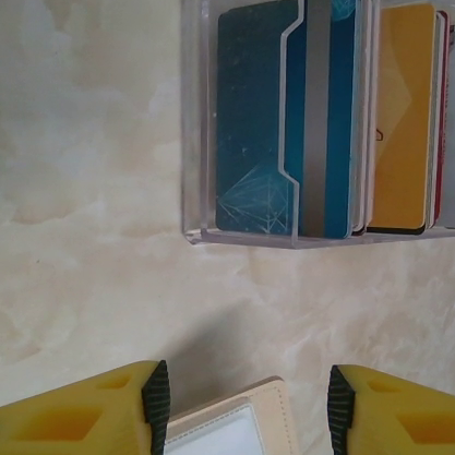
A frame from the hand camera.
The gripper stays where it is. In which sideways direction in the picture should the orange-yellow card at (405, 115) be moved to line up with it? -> Left
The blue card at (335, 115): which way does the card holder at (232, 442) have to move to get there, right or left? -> Right
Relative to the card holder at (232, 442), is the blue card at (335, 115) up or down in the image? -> Up
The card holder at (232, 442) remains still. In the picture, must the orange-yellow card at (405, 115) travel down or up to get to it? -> Down
